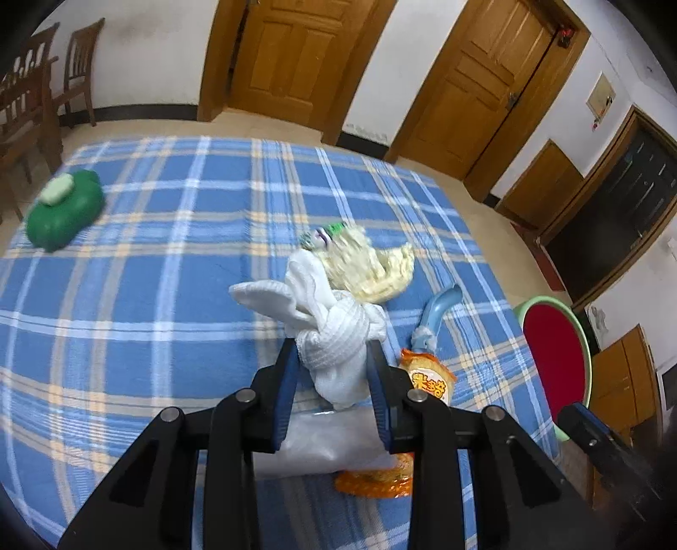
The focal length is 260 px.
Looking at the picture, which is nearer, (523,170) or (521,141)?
(521,141)

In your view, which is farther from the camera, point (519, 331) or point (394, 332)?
point (519, 331)

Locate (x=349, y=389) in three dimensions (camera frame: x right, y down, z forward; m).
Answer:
(0.007, 0.051, 0.115)

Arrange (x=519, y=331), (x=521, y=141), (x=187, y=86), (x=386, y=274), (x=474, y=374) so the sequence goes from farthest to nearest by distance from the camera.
(x=521, y=141) > (x=187, y=86) > (x=519, y=331) > (x=474, y=374) > (x=386, y=274)

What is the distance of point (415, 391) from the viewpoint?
78 mm

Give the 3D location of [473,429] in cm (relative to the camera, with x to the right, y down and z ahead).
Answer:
(4.3, 4.6, 6.3)

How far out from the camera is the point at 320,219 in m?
0.235

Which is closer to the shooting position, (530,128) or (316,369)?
(316,369)

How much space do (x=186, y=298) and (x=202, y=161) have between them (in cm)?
17.2

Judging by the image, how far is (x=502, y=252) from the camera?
1.569 m

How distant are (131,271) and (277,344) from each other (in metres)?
0.120

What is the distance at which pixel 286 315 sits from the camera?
0.344 ft

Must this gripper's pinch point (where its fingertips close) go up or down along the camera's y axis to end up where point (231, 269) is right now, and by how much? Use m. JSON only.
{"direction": "up", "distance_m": 0.042}

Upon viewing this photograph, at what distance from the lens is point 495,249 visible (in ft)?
5.084

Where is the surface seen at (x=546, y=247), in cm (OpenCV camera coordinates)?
(229.2, -35.7, 213.2)

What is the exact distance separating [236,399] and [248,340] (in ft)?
0.268

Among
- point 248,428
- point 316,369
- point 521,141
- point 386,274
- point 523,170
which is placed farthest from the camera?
point 523,170

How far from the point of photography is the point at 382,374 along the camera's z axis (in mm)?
91

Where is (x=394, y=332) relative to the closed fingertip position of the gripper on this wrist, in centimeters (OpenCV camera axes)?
(4.5, 0.4, 5.7)

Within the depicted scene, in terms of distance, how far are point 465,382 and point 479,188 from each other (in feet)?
7.317

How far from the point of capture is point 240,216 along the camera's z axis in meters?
0.207

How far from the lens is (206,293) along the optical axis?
158 millimetres

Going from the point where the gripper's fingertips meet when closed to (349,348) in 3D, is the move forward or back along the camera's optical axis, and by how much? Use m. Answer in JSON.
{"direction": "back", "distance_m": 0.025}

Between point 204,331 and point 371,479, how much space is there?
131 millimetres

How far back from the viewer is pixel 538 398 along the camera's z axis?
0.190 meters

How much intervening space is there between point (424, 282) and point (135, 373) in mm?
237

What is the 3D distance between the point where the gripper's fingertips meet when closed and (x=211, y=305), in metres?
0.086
